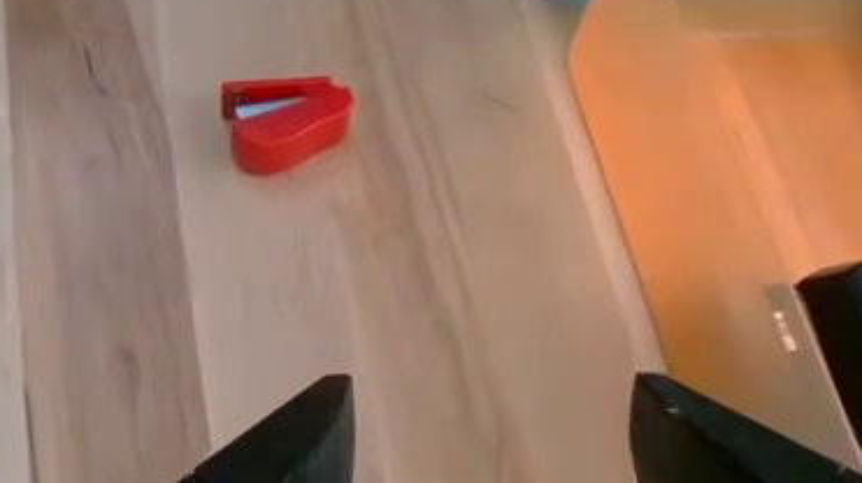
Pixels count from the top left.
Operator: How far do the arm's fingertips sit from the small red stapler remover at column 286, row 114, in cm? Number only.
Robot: 14
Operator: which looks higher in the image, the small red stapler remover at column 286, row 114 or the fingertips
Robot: the small red stapler remover at column 286, row 114
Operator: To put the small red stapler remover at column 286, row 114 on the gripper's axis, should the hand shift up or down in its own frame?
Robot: up
